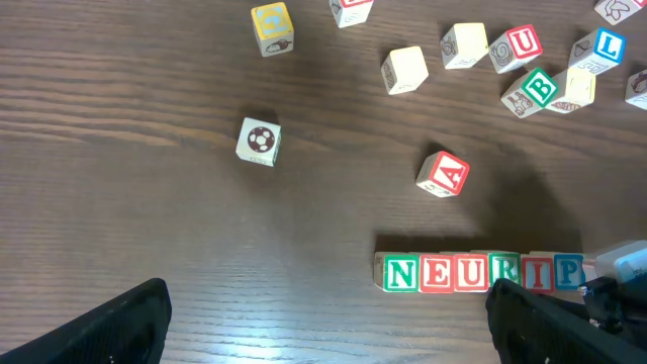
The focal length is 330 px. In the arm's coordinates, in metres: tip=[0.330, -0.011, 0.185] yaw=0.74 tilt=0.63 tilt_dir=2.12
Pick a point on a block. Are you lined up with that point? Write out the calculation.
Block: at (270, 16)
Spot straight below the gripper: (294, 257)
Error right in the image ≈ -0.027 m
Error up in the image ≈ 0.202 m
Image right, in the arm's axes = (cos(yaw), sin(yaw)) = (cos(0.74), sin(0.74)) = (0.738, 0.674)
Image up, in the arm's axes = (-sin(yaw), cos(yaw)) = (-0.674, 0.738)
Move = error right × image right + error up × image up = -0.027 × (0.738, 0.674) + 0.202 × (-0.674, 0.738) = (-0.156, 0.131) m
Target = tip + move = (0.330, -0.011) + (-0.156, 0.131) = (0.174, 0.120) m
Distance to move = √((-0.156)² + 0.131²) = 0.204 m
Lined up (within 0.02 m)? 0.204 ≥ 0.02, so no
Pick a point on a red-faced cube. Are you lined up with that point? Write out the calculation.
Red-faced cube: at (437, 282)
Spot straight below the gripper: (294, 257)
Error right in the image ≈ 0.114 m
Error up in the image ≈ -0.019 m
Image right, in the arm's axes = (cos(yaw), sin(yaw)) = (cos(0.74), sin(0.74)) = (0.738, 0.674)
Image up, in the arm's axes = (-sin(yaw), cos(yaw)) = (-0.674, 0.738)
Move = error right × image right + error up × image up = 0.114 × (0.738, 0.674) + (-0.019) × (-0.674, 0.738) = (0.097, 0.063) m
Target = tip + move = (0.330, -0.011) + (0.097, 0.063) = (0.427, 0.052) m
Distance to move = √(0.097² + 0.063²) = 0.116 m
Lined up (within 0.02 m)? 0.116 ≥ 0.02, so no
